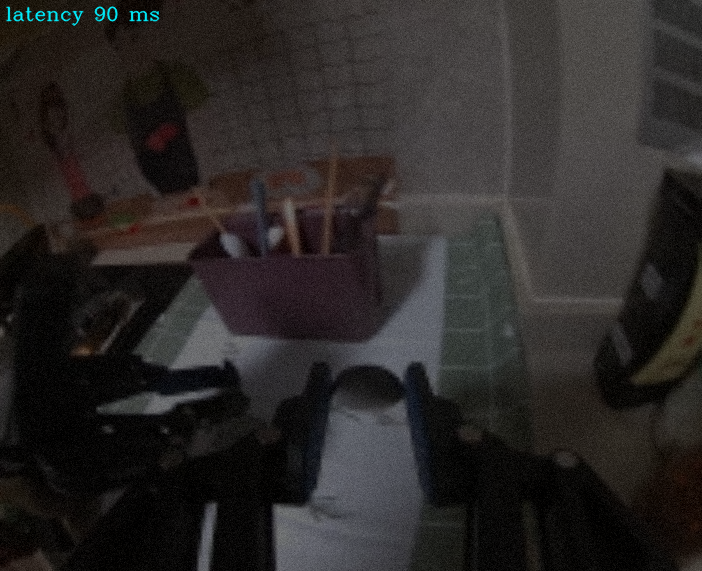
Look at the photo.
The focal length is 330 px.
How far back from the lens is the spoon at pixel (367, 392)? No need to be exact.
13 centimeters.

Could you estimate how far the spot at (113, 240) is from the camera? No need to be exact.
65 centimeters.

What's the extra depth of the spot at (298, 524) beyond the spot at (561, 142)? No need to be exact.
3 centimeters.

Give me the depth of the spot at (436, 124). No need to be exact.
36 centimeters.

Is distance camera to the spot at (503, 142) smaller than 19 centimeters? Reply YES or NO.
NO.

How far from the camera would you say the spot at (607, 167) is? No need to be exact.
16 centimeters.

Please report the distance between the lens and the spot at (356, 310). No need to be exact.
30 centimeters.

